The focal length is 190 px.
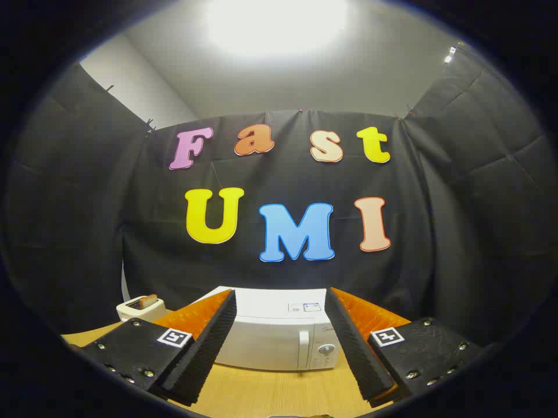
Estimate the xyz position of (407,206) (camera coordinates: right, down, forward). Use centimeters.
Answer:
(65.0, -2.2, 80.7)

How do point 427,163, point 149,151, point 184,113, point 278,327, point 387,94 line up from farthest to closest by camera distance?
point 184,113 → point 387,94 → point 149,151 → point 427,163 → point 278,327

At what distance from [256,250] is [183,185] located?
1.890 feet

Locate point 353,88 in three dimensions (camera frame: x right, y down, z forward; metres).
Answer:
(0.920, -1.780, 1.814)

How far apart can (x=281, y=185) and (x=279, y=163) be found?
14.7 centimetres

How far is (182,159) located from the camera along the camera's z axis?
1.020 meters

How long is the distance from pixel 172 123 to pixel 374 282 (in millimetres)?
2882

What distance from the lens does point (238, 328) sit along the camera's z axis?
335mm

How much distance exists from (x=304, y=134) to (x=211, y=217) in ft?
2.426

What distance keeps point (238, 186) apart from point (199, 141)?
1.544 feet

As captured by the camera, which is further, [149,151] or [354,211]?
[149,151]

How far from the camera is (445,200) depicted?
0.645 metres

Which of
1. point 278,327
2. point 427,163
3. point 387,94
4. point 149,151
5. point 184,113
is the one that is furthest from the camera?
point 184,113

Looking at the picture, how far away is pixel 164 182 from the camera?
0.973 m

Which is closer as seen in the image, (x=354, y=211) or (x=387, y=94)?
(x=354, y=211)

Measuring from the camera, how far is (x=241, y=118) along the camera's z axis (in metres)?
1.112

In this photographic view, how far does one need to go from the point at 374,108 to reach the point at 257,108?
1670 millimetres

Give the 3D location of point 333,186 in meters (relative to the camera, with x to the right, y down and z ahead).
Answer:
(0.268, -0.132, 0.911)

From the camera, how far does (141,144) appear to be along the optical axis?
1021 millimetres

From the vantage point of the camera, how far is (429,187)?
0.733m

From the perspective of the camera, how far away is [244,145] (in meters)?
1.029

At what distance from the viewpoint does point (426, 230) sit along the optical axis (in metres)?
0.693

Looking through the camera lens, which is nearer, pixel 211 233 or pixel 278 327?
pixel 278 327
